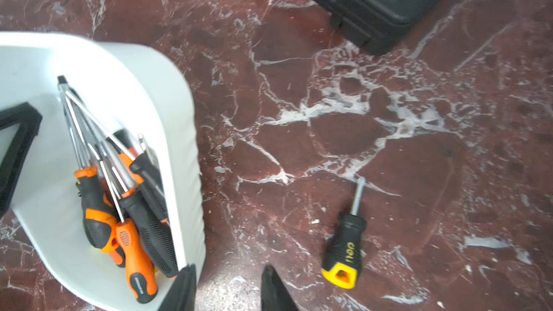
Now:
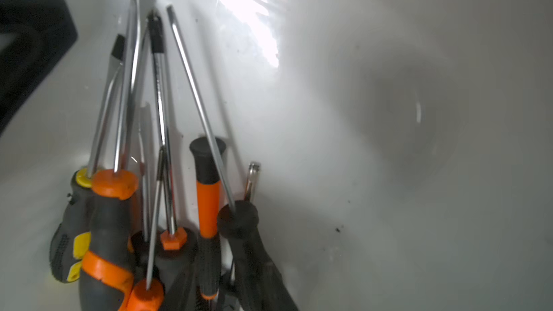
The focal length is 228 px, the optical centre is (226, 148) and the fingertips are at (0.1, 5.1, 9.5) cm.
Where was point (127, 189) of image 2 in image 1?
[89, 171]
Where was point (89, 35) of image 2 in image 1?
[51, 113]
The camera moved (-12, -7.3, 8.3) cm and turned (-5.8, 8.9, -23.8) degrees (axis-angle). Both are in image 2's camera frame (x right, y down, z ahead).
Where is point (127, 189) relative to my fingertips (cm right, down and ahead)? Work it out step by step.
Same point in image 1: (89, 171)
Lens distortion: small
Corrected for the turn = (89, 171) rotated by (5.8, -8.9, 23.8) degrees = (43, 78)
Parallax in y = 78 - 189 = -111 px
Pixels from centre = 78 - 148 = -70 px
Depth = (focal length * move down - pixels from centre * move ahead) / parallax = (228 * (-7.3) - (-70) * 8.3) / (-111) = (-1664.4 - (-581)) / (-111) = -1083.4 / (-111) = 9.8 cm
Right of the camera: about -4.2 cm
Down from the camera: about 1.6 cm
From the fingertips = (right, down, depth) - fingertips = (-4.2, 1.6, 9.8) - (0.1, 5.1, 9.5) = (-4.3, -3.5, 0.3) cm
Would the fingertips close on that exact spot? no
